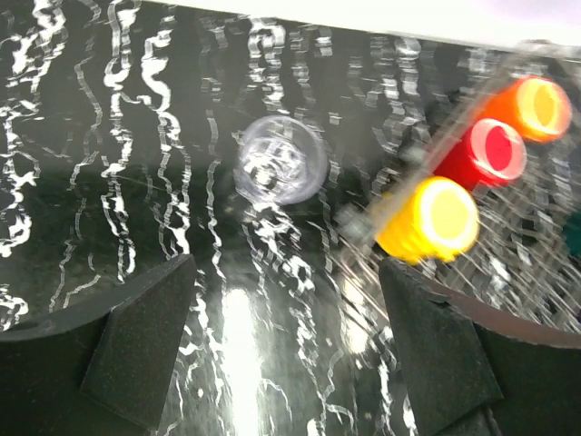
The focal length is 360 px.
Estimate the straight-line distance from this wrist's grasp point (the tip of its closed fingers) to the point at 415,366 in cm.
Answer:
6.1

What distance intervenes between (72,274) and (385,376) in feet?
1.234

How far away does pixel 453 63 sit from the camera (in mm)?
536

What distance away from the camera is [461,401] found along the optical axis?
0.085 meters

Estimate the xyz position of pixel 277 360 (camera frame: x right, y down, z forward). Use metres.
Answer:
(-0.017, 0.158, 0.403)

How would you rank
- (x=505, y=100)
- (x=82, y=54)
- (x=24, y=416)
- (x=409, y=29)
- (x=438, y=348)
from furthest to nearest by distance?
(x=409, y=29) > (x=505, y=100) > (x=82, y=54) > (x=438, y=348) > (x=24, y=416)

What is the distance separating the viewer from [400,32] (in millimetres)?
512

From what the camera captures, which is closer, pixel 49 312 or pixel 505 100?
pixel 49 312

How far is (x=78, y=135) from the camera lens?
367 mm

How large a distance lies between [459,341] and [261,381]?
0.350m

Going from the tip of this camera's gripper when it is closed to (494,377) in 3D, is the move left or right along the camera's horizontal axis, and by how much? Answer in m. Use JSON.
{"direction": "right", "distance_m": 0.044}

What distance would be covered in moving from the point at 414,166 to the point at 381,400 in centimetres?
28.7

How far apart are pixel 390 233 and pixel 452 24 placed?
0.366m

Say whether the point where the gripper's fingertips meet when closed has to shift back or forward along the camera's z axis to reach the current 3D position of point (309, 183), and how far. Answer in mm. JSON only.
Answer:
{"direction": "forward", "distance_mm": 208}

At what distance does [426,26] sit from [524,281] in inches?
16.09

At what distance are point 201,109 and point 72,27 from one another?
6.16 inches

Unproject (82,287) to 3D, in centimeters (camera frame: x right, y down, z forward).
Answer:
(-21.0, 6.6, 35.2)

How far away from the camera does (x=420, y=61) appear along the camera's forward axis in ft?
1.695

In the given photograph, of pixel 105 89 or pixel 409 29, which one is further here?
pixel 409 29

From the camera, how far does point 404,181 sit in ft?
1.335

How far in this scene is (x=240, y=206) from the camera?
41.0cm

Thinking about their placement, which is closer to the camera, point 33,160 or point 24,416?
point 24,416

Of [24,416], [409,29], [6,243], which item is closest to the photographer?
[24,416]

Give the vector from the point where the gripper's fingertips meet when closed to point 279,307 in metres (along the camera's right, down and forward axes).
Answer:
(-0.013, 0.080, 0.261)

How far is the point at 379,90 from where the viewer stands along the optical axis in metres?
0.488

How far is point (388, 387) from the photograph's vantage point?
0.440m

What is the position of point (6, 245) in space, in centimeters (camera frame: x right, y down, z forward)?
(-27.4, 2.3, 33.6)
